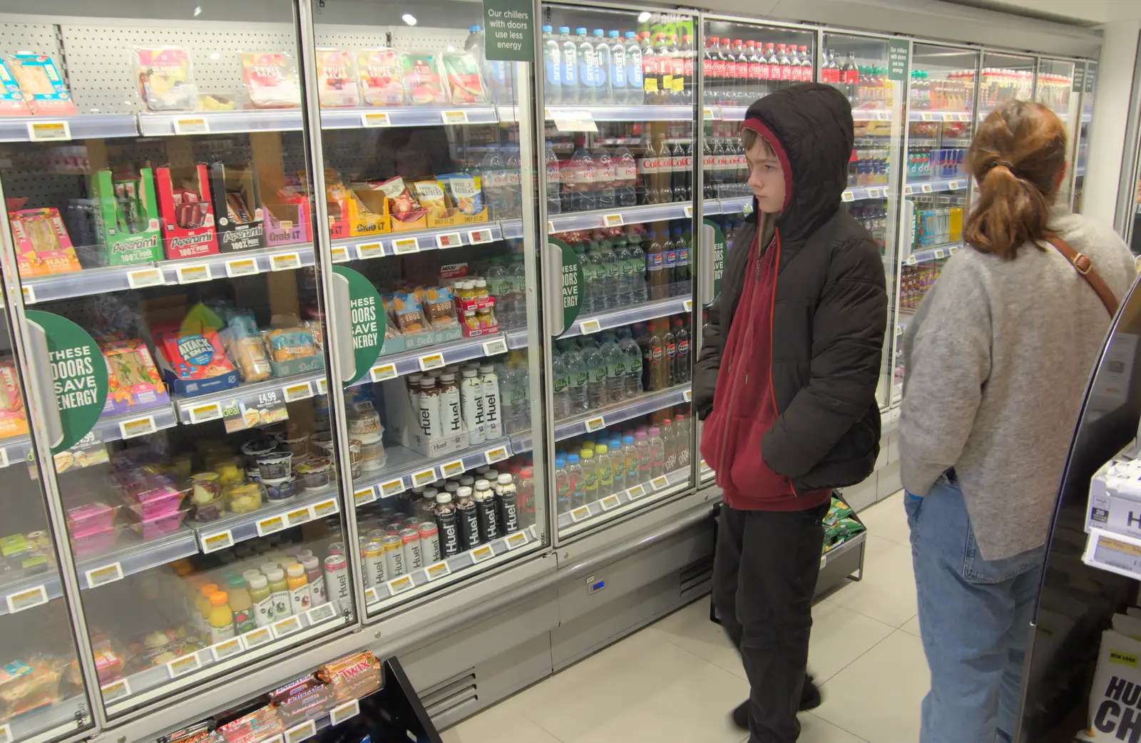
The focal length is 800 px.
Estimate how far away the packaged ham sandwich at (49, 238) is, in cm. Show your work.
Endpoints: (39, 208), (51, 274)
True size ≈ 16.7 cm
Apparent size = √((51 - 39)² + (274 - 208)²) = 67 px
Depth = focal length × true size / apparent size = 800 × 16.7 / 67 = 199.4 cm
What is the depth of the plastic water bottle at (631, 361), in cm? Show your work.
Endpoints: (627, 327), (635, 396)
True size ≈ 30.5 cm
Apparent size = √((635 - 627)² + (396 - 327)²) = 69 px
Depth = focal length × true size / apparent size = 800 × 30.5 / 69 = 353.6 cm
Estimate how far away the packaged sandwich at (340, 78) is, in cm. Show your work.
Endpoints: (337, 49), (337, 107)
True size ≈ 17.3 cm
Apparent size = 107 - 49 = 58 px
Depth = focal length × true size / apparent size = 800 × 17.3 / 58 = 238.6 cm
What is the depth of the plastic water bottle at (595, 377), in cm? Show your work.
Endpoints: (590, 336), (599, 407)
True size ≈ 30.4 cm
Apparent size = √((599 - 590)² + (407 - 336)²) = 72 px
Depth = focal length × true size / apparent size = 800 × 30.4 / 72 = 337.8 cm
